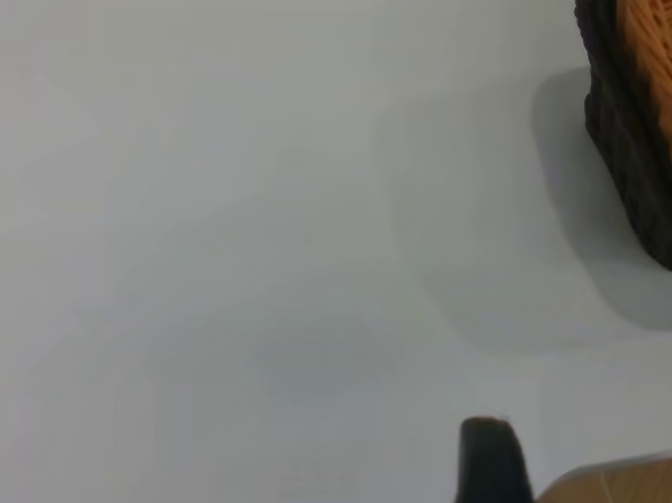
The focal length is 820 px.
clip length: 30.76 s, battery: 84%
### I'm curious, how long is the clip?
The clip is 30.76 s long.

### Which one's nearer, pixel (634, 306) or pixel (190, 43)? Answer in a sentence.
That's pixel (634, 306).

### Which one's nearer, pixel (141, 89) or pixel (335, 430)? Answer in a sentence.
Pretty sure it's pixel (335, 430).

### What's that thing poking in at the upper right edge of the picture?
Part of a dark woven basket

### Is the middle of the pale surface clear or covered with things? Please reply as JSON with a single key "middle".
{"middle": "clear"}

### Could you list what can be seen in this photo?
There is a pale tabletop, part of a black and orange-brown woven item, a blurry dark tip, and a tan object with a light rim.

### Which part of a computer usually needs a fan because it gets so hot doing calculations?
The processor (CPU)

